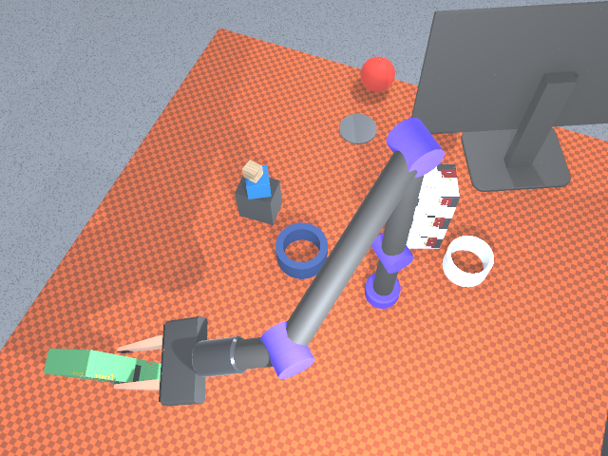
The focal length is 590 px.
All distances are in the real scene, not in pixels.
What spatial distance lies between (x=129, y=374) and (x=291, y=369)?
277 mm

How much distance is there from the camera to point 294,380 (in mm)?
1116

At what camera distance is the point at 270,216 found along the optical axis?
4.091 ft

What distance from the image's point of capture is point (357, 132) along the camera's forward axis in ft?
4.569

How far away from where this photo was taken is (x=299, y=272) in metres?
1.187

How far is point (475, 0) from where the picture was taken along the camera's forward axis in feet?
8.211

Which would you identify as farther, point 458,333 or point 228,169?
point 228,169

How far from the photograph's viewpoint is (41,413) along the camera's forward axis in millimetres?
1093

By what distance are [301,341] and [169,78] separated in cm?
179.7

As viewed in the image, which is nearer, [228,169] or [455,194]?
[455,194]

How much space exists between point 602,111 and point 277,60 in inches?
30.09

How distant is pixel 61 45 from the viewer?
2.413 metres

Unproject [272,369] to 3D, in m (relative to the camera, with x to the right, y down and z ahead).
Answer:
(-0.061, 0.268, 1.127)

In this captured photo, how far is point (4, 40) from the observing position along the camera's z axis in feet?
7.977

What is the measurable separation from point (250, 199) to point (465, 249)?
18.05 inches

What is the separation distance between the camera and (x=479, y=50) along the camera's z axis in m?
1.047

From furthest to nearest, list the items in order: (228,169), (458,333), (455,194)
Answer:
(228,169) → (458,333) → (455,194)

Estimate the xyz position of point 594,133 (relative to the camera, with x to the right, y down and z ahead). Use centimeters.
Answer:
(105.2, -34.3, 215.5)

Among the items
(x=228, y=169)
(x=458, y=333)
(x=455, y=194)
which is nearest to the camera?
(x=455, y=194)

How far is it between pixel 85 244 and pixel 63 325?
0.181 meters

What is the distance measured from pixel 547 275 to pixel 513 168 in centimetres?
25.8

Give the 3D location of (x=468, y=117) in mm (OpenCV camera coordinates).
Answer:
(335, -225, 1207)
